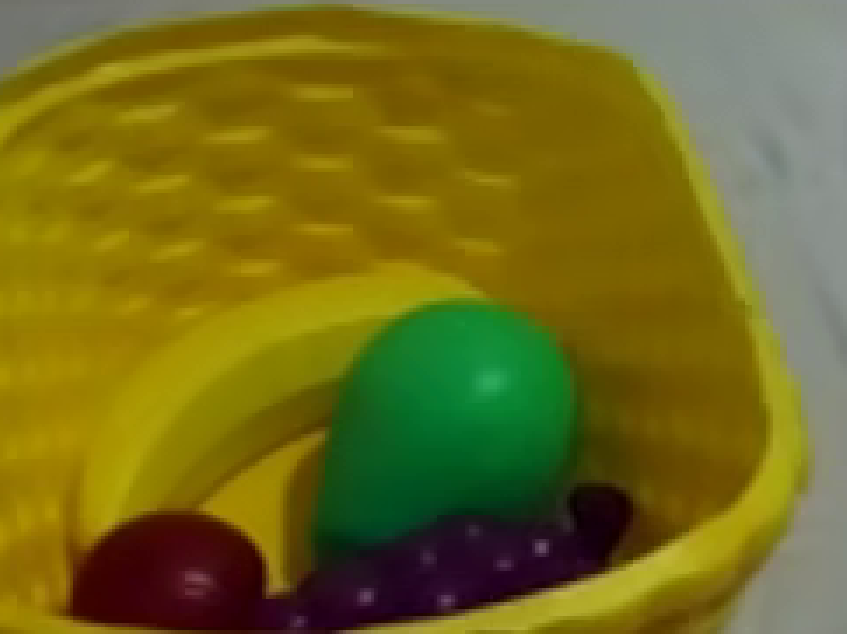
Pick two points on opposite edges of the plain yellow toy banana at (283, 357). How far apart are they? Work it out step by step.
Real size ≈ 11.9 cm
Opposite edges: (79, 487), (422, 270)
Apparent size = √((422 − 79)² + (487 − 270)²) = 406 px
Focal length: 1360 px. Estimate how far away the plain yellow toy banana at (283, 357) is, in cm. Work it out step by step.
Depth = focal length × real size ÷ apparent size = 1360 × 11.9 ÷ 406 = 39.9 cm
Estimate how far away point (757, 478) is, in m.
0.24
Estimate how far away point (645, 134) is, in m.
0.34
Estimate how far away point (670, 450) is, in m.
0.32
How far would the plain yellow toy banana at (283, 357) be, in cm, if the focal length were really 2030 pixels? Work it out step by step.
Depth = focal length × real size ÷ apparent size = 2030 × 11.9 ÷ 406 = 59.5 cm
